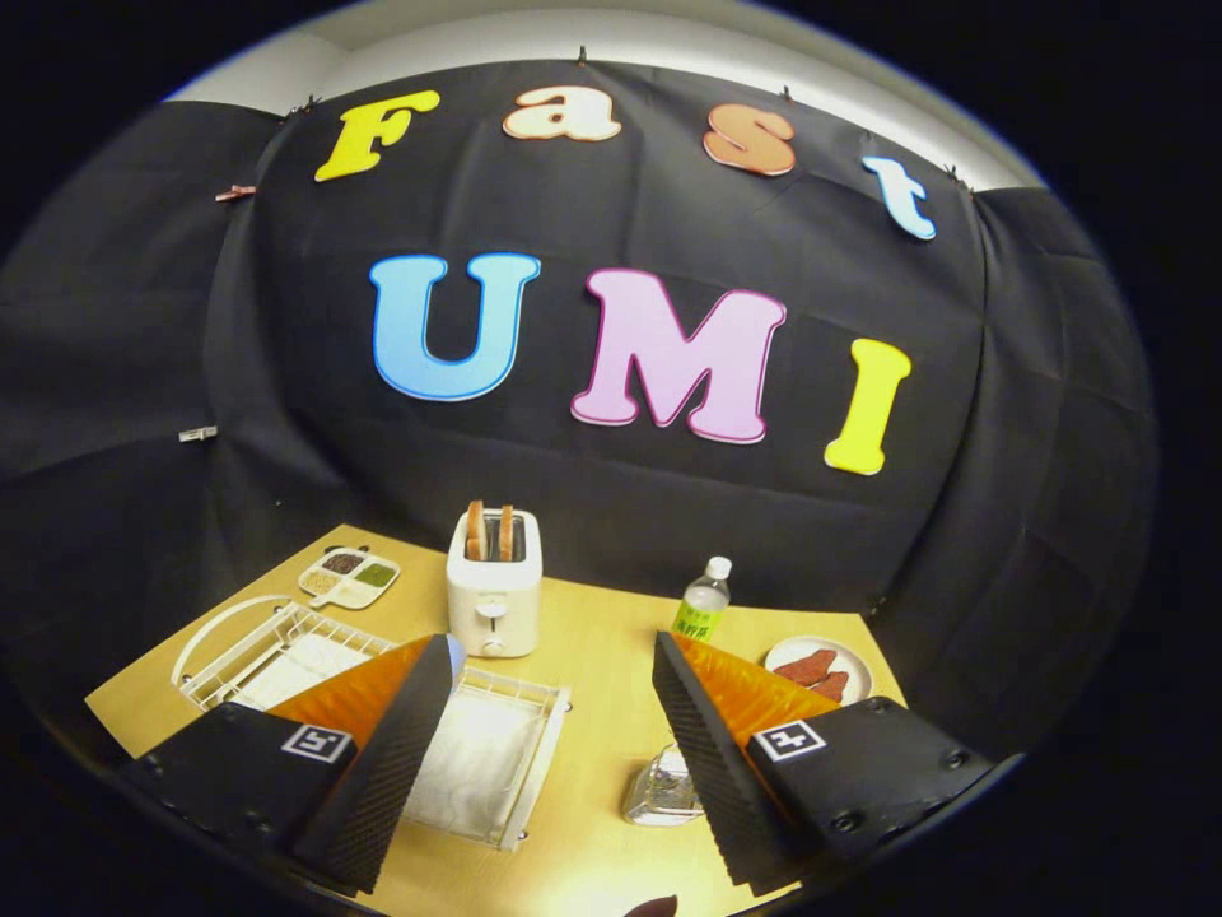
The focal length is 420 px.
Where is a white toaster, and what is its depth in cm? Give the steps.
Pixel: (494, 591)
Opposite edges: (447, 580), (541, 580)
Size in pixels = 541 - 447 = 94 px
Actual size ≈ 11.2 cm
Depth = focal length · actual size / size in pixels = 420 · 11.2 / 94 = 50.0 cm
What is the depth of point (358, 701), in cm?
9.1
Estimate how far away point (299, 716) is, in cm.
7.6
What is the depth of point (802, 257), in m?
0.554
